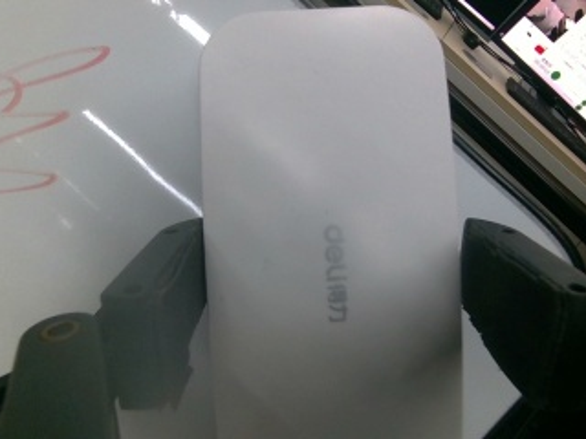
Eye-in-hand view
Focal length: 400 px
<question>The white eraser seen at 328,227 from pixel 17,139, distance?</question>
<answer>107 mm</answer>
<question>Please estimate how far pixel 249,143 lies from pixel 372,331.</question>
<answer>50 mm</answer>
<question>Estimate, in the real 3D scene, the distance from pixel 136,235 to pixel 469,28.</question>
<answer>1715 mm</answer>
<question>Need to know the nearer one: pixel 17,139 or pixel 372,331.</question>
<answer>Pixel 372,331</answer>
